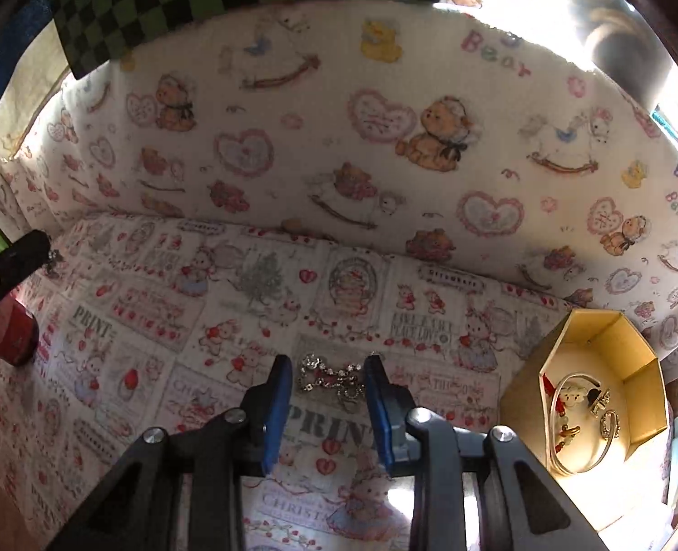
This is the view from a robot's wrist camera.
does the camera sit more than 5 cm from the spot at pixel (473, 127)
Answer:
yes
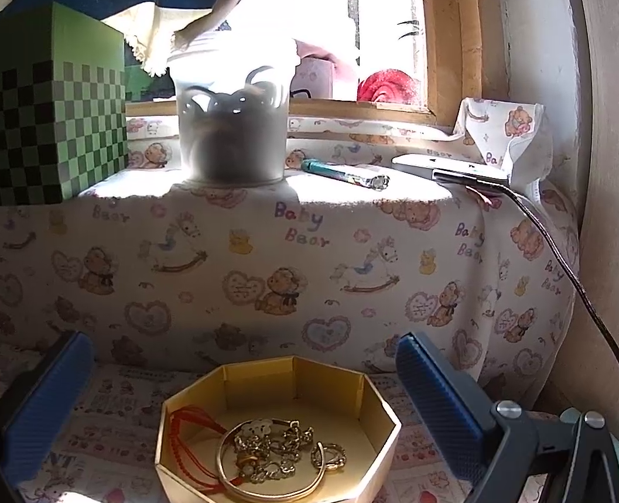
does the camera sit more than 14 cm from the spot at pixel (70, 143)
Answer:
yes
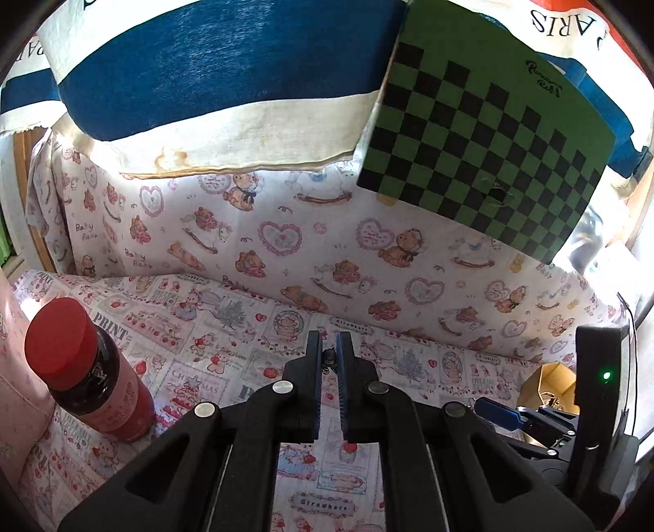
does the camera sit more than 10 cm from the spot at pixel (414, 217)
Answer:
yes
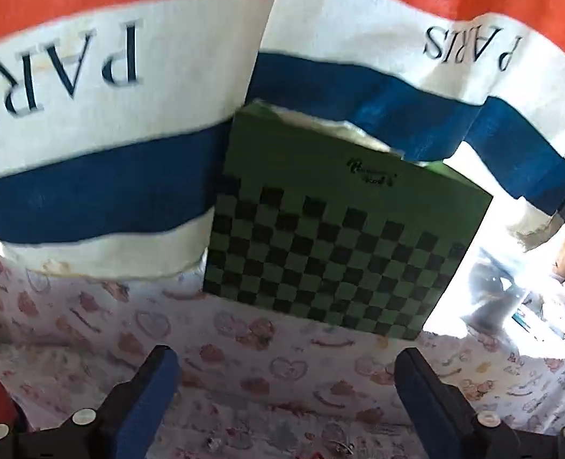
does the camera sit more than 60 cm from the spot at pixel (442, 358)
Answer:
no
